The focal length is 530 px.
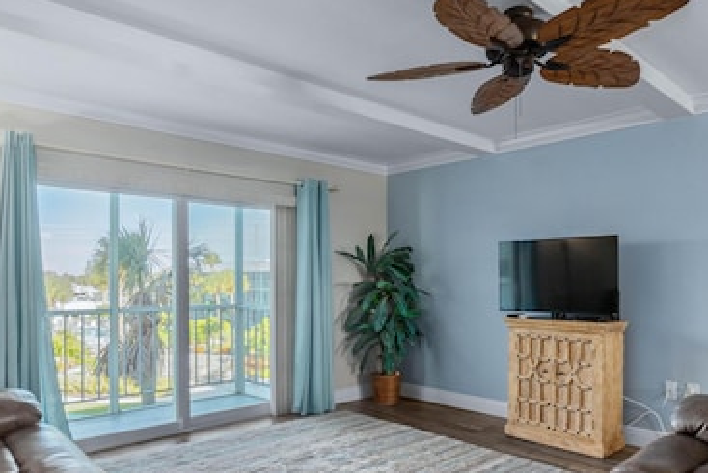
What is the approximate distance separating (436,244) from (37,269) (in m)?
3.38

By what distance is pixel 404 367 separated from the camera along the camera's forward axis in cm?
558

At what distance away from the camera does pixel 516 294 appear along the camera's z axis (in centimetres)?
428

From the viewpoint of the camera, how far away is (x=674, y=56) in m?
3.04

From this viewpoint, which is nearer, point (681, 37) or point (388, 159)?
point (681, 37)

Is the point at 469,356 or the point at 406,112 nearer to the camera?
the point at 406,112

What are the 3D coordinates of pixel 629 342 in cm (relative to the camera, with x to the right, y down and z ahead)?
(211, 81, 390)

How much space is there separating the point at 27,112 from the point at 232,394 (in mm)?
2762

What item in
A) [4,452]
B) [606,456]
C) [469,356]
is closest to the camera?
[4,452]

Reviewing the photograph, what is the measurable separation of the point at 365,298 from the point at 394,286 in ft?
1.03

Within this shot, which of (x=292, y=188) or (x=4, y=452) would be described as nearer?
(x=4, y=452)

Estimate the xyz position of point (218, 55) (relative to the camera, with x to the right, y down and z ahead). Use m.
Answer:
(-0.72, -0.96, 3.04)

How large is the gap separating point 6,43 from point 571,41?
9.21 ft

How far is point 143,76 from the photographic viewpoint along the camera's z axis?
3.38m

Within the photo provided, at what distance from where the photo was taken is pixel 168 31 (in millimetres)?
2841

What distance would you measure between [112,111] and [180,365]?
197 cm

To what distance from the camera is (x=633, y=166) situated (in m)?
3.98

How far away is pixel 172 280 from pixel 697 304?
395cm

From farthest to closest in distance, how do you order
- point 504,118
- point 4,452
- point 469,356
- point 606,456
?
point 469,356
point 504,118
point 606,456
point 4,452

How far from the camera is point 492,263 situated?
4.83 meters

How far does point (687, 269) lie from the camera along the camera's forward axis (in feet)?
12.0

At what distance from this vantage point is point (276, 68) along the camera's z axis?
3.25 meters

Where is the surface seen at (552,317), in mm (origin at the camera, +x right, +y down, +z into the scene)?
(1576, 649, 4090)
